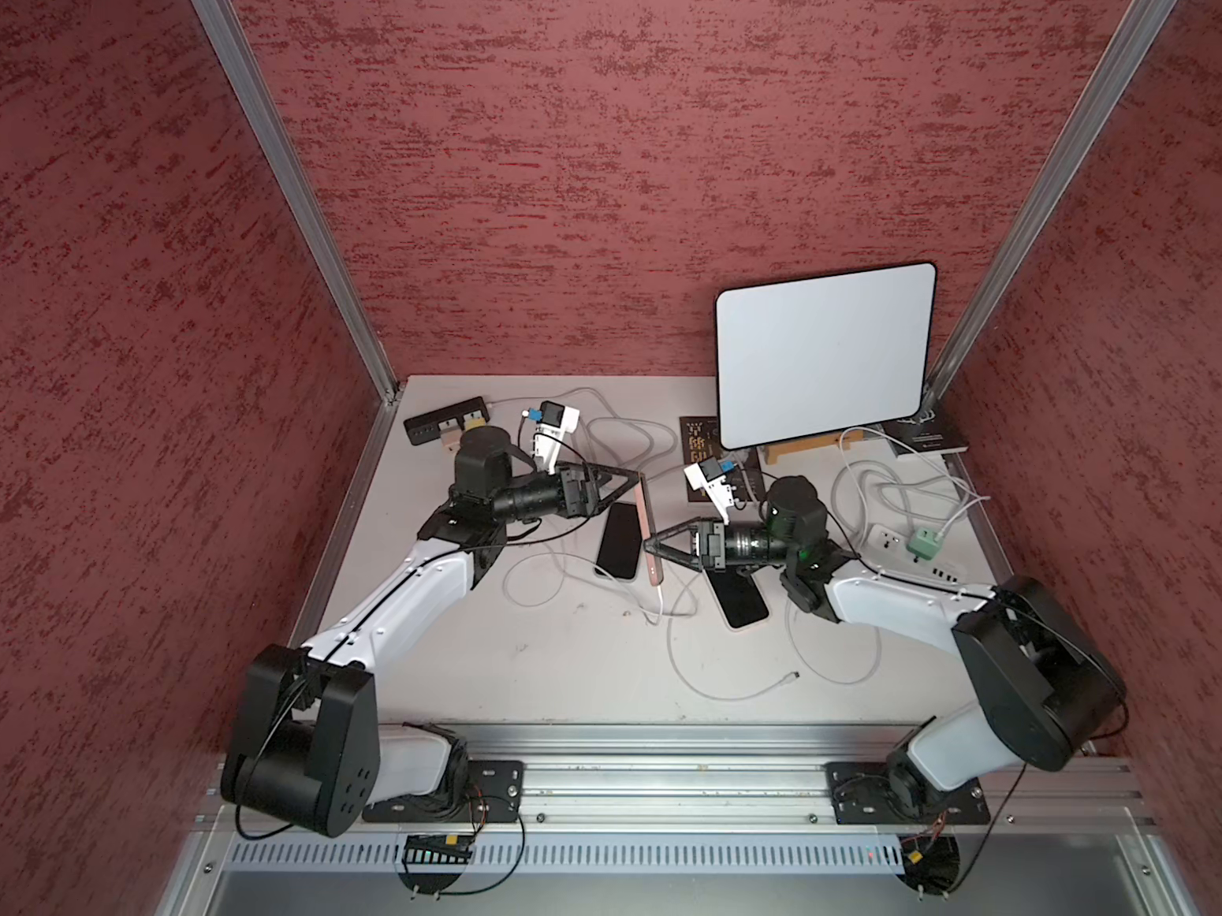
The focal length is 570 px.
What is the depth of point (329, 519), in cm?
104.8
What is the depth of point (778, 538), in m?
0.699
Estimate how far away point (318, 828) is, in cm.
41.2
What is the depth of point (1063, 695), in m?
0.452
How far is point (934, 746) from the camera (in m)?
0.609
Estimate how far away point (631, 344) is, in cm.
119.1
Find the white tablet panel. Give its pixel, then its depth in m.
(858, 344), 1.043 m
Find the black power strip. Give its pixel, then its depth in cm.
(424, 428), 111.5 cm
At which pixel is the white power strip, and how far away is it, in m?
(881, 544), 0.966 m
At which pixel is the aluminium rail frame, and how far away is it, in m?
(1064, 835), 0.770 m
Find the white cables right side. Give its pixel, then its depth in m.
(876, 467), 1.112 m
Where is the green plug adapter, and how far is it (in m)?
(924, 543), 0.922 m
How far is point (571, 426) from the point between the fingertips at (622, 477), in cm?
10.3
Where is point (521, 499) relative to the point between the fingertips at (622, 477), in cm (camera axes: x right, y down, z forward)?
-12.0, 2.1, -8.3
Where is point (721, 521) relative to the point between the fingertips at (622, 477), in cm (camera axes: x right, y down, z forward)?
12.5, 5.0, -6.8
